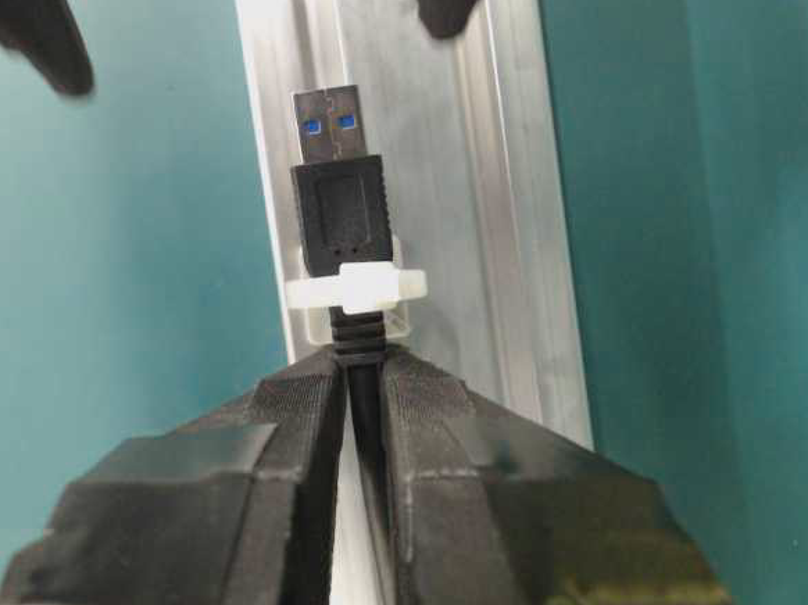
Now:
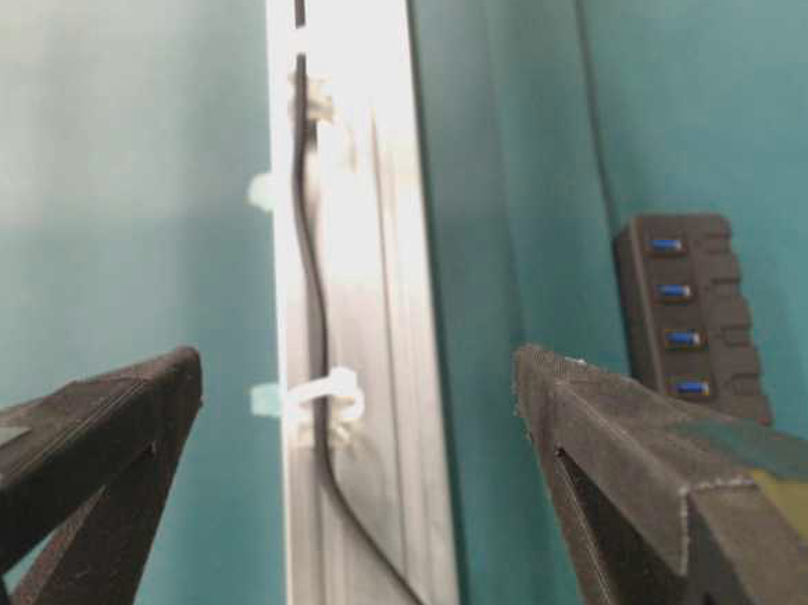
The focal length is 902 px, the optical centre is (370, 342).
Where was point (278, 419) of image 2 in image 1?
out of view
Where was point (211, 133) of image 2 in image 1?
[150, 309]
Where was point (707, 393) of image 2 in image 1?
out of view
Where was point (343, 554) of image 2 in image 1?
out of view
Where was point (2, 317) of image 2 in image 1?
out of view
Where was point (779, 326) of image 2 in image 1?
out of view
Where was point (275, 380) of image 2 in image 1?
out of view
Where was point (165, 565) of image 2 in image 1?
out of view
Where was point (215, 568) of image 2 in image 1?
out of view
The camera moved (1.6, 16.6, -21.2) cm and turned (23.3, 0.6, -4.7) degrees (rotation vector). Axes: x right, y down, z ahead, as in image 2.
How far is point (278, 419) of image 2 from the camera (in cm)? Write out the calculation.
Match in image 1: out of view, so can't triangulate
Depth ≈ 36.6 cm
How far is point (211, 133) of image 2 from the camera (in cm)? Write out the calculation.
Match in image 1: (150, 309)
Lens distortion: small
Corrected for the turn = (150, 309) rotated by (-23.3, -0.6, 4.7) degrees = (112, 671)
Parallax in y = 671 - 133 = 538 px
Pixels from centre = 671 - 342 = 329 px
Depth = (focal length × move down - pixels from centre × move ahead) / parallax = (902 × 16.6 - 329 × (-21.2)) / 538 = (14973.2 - (-6974.8)) / 538 = 21948 / 538 = 40.8 cm
